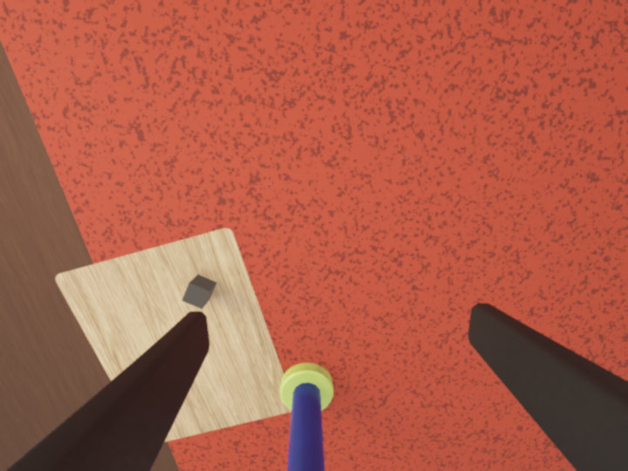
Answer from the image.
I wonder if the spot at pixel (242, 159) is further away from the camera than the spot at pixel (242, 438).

no

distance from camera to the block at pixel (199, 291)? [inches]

15.4

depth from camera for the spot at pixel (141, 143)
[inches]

14.6

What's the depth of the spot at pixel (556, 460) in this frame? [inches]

20.7

